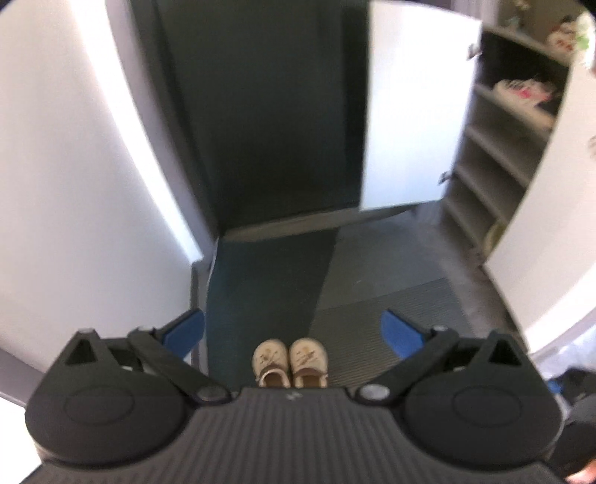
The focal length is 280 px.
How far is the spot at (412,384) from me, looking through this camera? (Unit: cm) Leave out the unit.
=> 6.4
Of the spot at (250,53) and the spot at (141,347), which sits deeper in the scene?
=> spot at (250,53)
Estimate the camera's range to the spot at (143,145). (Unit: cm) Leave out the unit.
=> 69.3
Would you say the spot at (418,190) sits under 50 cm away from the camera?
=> Nope.
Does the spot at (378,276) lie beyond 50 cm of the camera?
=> Yep.
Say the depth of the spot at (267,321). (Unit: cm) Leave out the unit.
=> 96.9
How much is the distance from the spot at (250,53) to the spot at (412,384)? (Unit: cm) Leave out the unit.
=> 95.2
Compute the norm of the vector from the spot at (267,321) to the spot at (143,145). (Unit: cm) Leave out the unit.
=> 72.7
